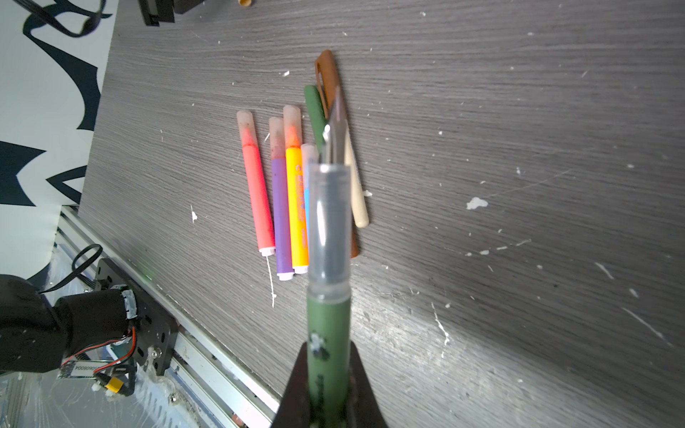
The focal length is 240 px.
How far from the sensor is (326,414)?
6.1 centimetres

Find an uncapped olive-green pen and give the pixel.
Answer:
[328,318]

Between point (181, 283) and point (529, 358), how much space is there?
31.9 centimetres

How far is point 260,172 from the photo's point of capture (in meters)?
0.224

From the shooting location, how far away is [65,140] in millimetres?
445

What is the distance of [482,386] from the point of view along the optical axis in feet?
0.466

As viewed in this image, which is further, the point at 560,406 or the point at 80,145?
the point at 80,145

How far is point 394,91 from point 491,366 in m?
0.179

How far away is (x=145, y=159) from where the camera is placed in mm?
335

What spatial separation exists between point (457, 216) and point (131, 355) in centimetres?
38.1

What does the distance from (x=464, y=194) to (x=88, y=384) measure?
0.559 m

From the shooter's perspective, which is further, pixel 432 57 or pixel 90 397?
pixel 90 397

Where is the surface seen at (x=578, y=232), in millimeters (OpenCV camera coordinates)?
(133, 8, 127)

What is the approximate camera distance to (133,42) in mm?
373

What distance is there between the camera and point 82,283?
0.378m

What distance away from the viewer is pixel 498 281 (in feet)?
0.463

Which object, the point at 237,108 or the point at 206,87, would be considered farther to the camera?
the point at 206,87

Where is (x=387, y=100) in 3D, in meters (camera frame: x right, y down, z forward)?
(0.044, -0.080, 0.178)
